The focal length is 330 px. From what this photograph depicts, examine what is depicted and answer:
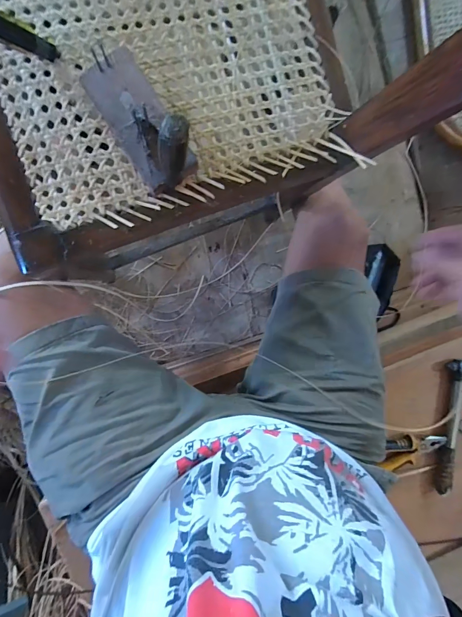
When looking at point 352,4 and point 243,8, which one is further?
point 352,4

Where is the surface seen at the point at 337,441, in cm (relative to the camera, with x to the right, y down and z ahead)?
(13.5, 16.9, 41.4)

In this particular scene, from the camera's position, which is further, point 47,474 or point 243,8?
point 47,474

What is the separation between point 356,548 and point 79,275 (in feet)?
2.25

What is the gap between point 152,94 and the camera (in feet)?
1.06

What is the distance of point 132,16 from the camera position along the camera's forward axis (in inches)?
13.22

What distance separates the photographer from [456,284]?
0.35 meters

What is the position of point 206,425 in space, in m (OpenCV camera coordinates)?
(-0.029, 0.141, 0.394)

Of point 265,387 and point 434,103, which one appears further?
point 265,387

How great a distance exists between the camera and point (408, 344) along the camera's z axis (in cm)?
58.9

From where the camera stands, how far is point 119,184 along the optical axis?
1.138 feet

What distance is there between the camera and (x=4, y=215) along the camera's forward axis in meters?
0.34

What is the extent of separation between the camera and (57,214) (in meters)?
0.34

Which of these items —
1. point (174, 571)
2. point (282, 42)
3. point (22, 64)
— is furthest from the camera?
point (282, 42)

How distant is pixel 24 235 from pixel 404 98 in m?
0.38

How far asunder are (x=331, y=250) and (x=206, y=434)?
0.31 meters

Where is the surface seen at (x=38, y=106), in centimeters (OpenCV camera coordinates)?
(-19.6, -20.5, 33.0)

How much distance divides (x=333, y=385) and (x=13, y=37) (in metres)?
0.49

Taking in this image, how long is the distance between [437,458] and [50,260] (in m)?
0.66

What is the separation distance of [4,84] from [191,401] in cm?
41.2

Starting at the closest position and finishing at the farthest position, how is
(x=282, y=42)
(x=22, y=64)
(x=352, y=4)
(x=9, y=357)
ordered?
(x=22, y=64), (x=282, y=42), (x=9, y=357), (x=352, y=4)

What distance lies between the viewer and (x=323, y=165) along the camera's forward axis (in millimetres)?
376

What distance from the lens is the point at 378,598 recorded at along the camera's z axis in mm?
242
